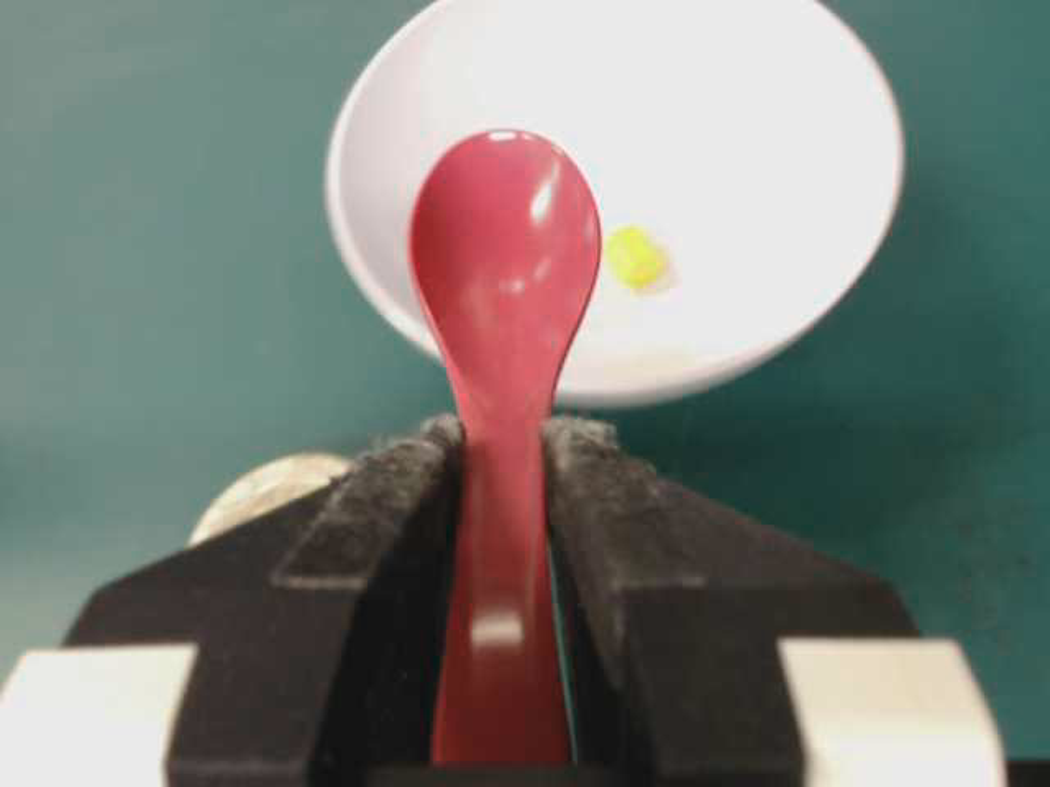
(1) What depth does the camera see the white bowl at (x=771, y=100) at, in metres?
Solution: 0.334 metres
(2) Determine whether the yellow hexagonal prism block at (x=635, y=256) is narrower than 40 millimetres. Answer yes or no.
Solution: yes
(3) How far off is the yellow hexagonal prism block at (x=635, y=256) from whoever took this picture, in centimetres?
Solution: 32.9 centimetres
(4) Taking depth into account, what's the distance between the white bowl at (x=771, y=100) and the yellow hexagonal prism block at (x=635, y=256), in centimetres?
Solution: 6.6 centimetres
